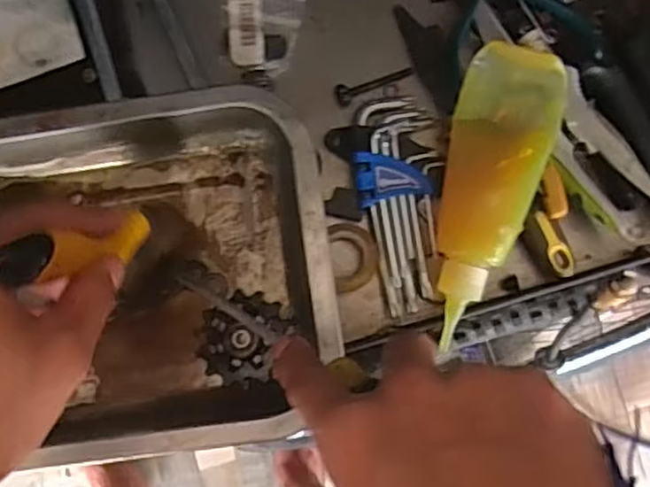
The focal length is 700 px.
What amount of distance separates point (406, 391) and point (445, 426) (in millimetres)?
18

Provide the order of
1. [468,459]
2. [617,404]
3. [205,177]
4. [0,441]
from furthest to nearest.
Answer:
[617,404], [205,177], [0,441], [468,459]

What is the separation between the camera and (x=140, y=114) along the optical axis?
375 mm

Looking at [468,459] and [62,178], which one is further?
[62,178]

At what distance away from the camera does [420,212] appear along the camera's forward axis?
0.42m

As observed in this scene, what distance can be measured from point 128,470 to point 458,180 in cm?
95.3

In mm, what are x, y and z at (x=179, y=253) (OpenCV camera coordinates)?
(-85, 6, 408)

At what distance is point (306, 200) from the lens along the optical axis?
0.37 m

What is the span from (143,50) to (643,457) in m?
1.29

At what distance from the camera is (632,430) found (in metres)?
1.33

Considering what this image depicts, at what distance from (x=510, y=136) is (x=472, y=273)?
0.08 metres

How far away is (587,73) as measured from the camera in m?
0.43

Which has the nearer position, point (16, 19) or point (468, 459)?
point (468, 459)

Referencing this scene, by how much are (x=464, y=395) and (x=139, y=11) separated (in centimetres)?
33.2

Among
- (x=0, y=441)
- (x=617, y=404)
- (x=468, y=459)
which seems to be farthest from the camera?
(x=617, y=404)

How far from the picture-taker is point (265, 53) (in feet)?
1.40

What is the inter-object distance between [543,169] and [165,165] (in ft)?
0.73

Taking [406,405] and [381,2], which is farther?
[381,2]

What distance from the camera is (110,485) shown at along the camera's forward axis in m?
1.16

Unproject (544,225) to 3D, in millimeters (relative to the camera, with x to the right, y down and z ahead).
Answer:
(133, -11, 422)

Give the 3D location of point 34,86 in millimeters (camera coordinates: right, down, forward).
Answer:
(-176, -95, 421)

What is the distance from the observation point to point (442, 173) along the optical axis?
1.378 feet

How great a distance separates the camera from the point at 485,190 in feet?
1.34
